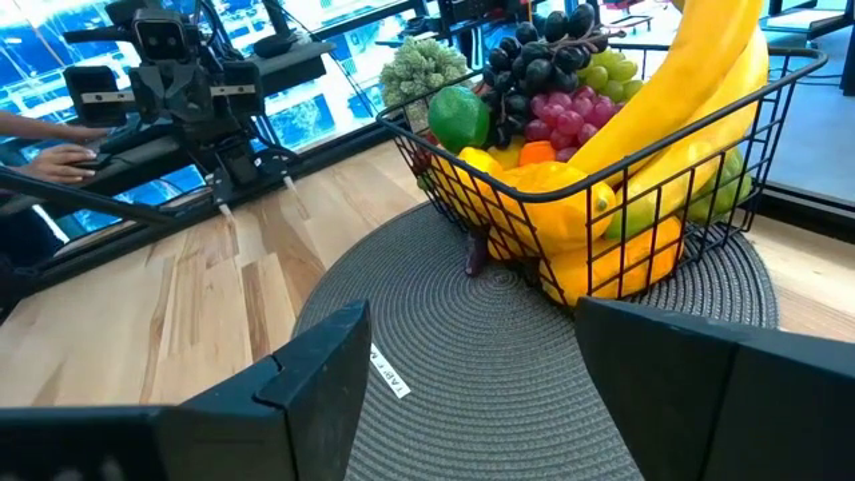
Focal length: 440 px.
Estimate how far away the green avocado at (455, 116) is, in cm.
38.0
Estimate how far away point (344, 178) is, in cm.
66.9
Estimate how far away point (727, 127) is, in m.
0.268
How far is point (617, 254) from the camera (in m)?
0.284
